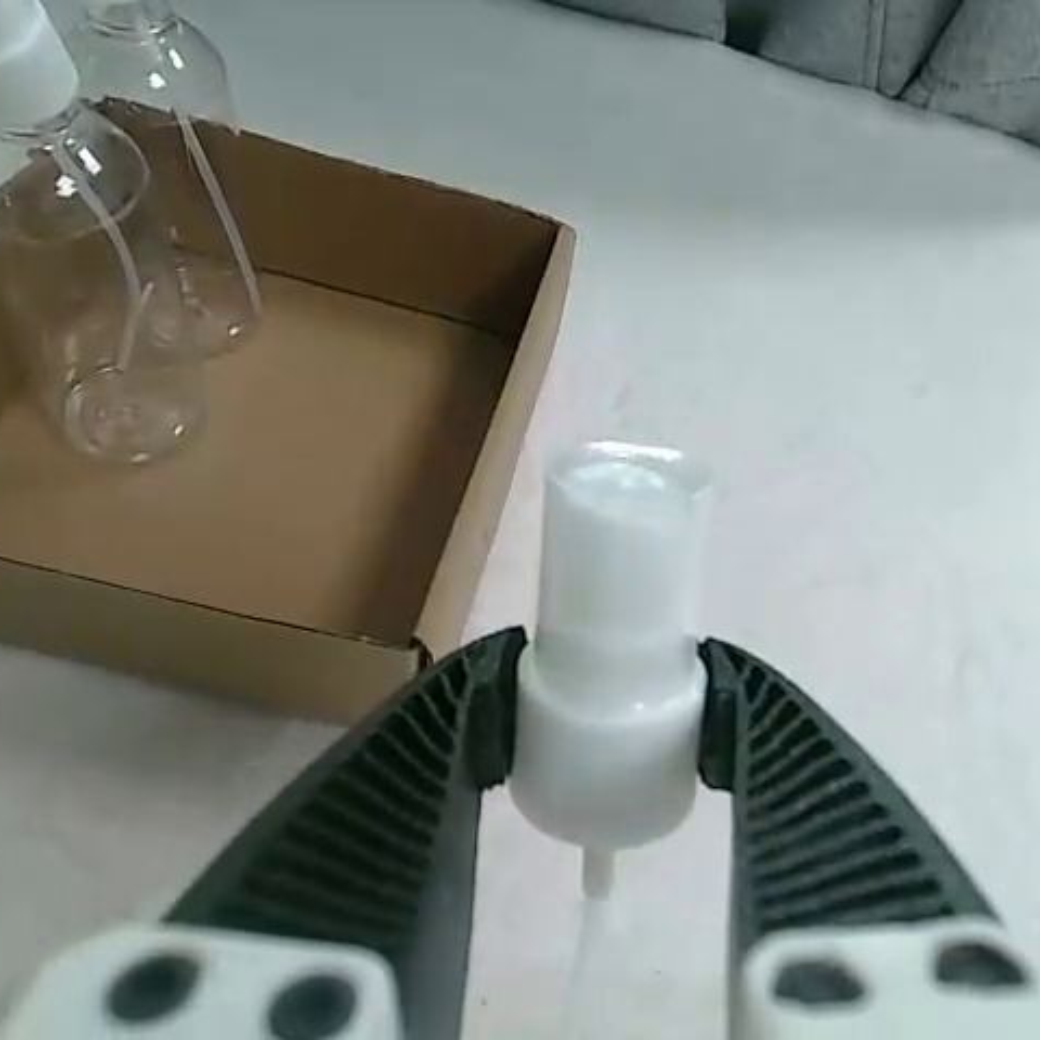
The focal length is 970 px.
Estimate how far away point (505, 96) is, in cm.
42.5
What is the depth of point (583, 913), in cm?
25.8
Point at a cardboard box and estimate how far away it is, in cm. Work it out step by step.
Location: (291, 564)
Opposite edges: (150, 676), (280, 144)
Span in pixels = √((280 - 150)² + (676 - 144)²) = 548 px
Real span ≈ 16.0 cm
Depth = focal length × real span / span in pixels = 970 × 16.0 / 548 = 28.3 cm
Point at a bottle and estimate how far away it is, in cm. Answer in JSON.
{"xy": [50, 183], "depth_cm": 21.7}
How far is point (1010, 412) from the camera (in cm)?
37.1
